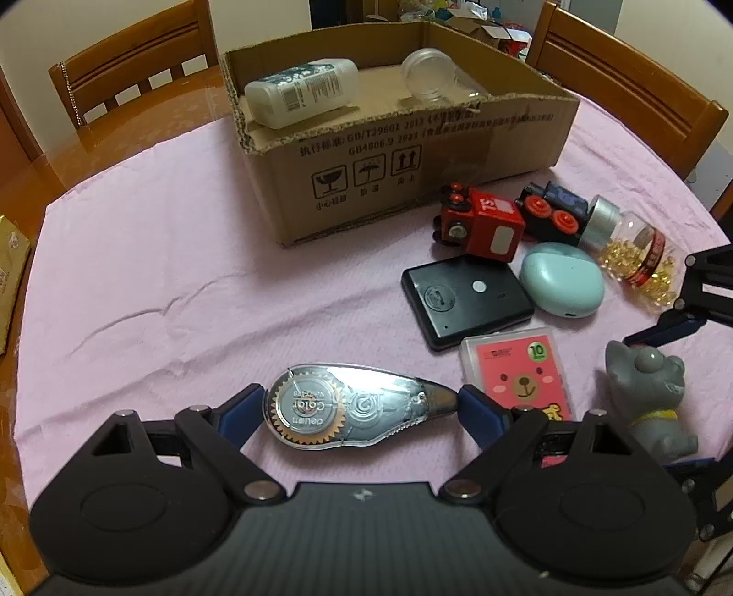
Could you check if pixel x=476, y=344 is closer to the camera than 70mm? Answer yes or no.
no
how far apart pixel x=476, y=344 and pixel x=234, y=177
I need it in millimetres.
222mm
Please report the distance between the lens and pixel x=310, y=453. I need it in millimetres.
150mm
What's the z-distance of pixel x=592, y=191 from the camera (millimetres)?
248mm
